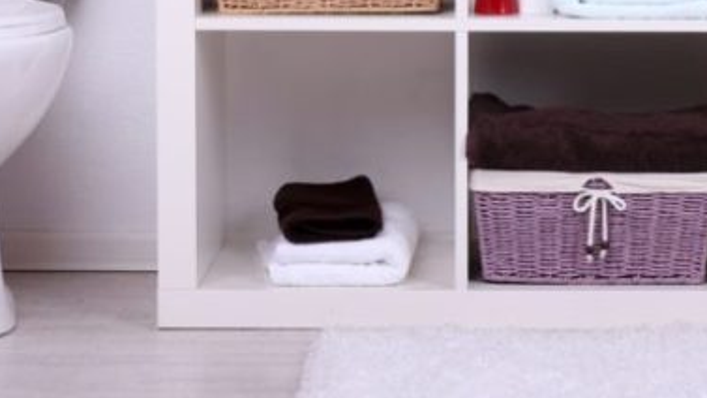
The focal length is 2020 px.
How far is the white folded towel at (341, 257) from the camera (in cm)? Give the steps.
Opposite edges: (267, 280), (419, 235)
Real size ≈ 21.3 cm
Apparent size = √((419 - 267)² + (280 - 235)²) = 159 px
Depth = focal length · real size / apparent size = 2020 · 21.3 / 159 = 270.6 cm
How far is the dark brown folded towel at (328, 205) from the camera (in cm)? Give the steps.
Opposite edges: (275, 218), (381, 206)
Real size ≈ 14.5 cm
Apparent size = √((381 - 275)² + (218 - 206)²) = 107 px
Depth = focal length · real size / apparent size = 2020 · 14.5 / 107 = 273.7 cm
